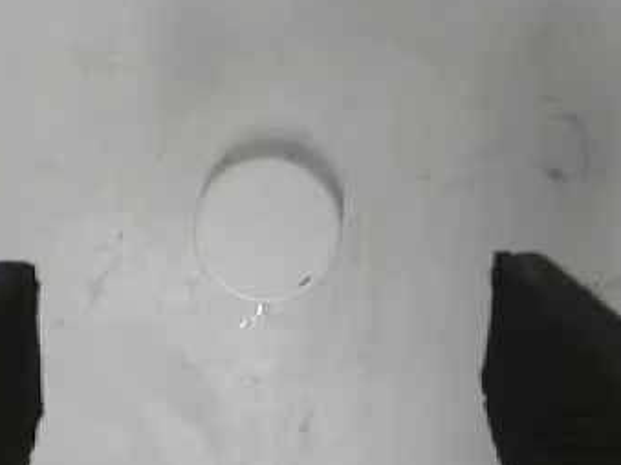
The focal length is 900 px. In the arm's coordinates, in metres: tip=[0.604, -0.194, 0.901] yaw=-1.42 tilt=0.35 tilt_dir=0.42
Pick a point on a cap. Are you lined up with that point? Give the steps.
Cap: at (268, 229)
Going straight down, the gripper lands at: (297, 193)
Gap right in the picture ≈ -0.007 m
Gap up in the picture ≈ -0.009 m
Picture right, in the arm's axes = (cos(yaw), sin(yaw)) = (cos(-1.42), sin(-1.42)) = (0.150, -0.989)
Picture up, in the arm's axes = (-sin(yaw), cos(yaw)) = (0.989, 0.150)
Move = gap right × picture right + gap up × picture up = -0.007 × (0.150, -0.989) + (-0.009) × (0.989, 0.150) = (-0.010, 0.006) m
Goal = tip + move = (0.604, -0.194) + (-0.010, 0.006) = (0.594, -0.188) m
Length of the move = √((-0.010)² + 0.006²) = 0.012 m
Lined up (within 0.02 m)? 0.012 < 0.02, so yes
